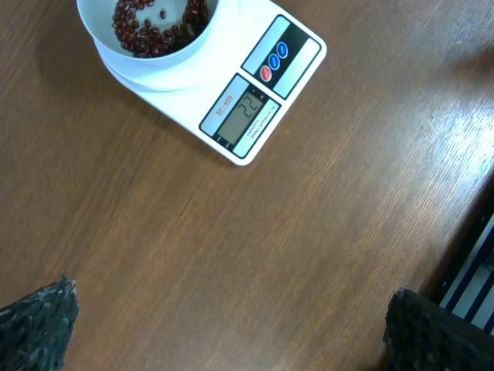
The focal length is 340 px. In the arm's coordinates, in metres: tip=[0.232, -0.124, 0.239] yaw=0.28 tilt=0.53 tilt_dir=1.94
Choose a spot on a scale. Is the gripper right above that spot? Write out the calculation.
Scale: at (226, 91)
Going straight down, the gripper lands at: (249, 235)
Error right in the picture ≈ -0.022 m
Error up in the picture ≈ 0.143 m
Picture right, in the arm's axes = (cos(yaw), sin(yaw)) = (cos(0.28), sin(0.28)) = (0.961, 0.276)
Picture up, in the arm's axes = (-sin(yaw), cos(yaw)) = (-0.276, 0.961)
Move = error right × picture right + error up × picture up = -0.022 × (0.961, 0.276) + 0.143 × (-0.276, 0.961) = (-0.061, 0.131) m
Goal = tip + move = (0.232, -0.124) + (-0.061, 0.131) = (0.171, 0.007) m
Distance to move = √((-0.061)² + 0.131²) = 0.145 m
Lined up (within 0.02 m)? 0.145 ≥ 0.02, so no
